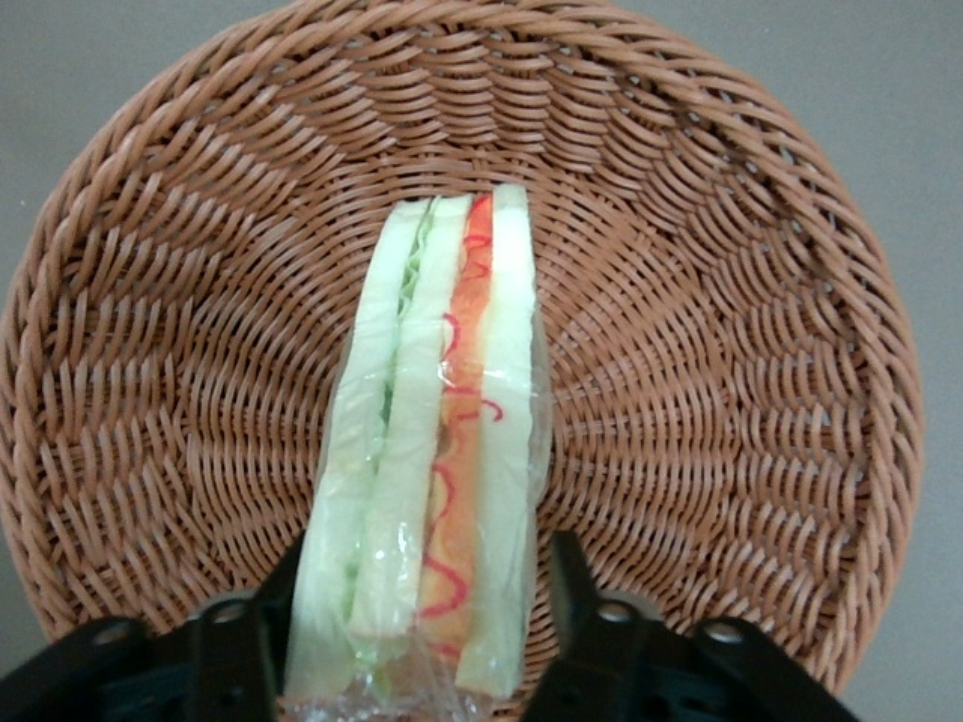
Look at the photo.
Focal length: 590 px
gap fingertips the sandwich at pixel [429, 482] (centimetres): 4.4
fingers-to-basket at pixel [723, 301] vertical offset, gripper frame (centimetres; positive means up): +6.8
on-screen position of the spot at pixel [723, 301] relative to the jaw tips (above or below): above
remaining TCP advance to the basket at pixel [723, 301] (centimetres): 6.1
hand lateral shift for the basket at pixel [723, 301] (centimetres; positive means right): +9.9
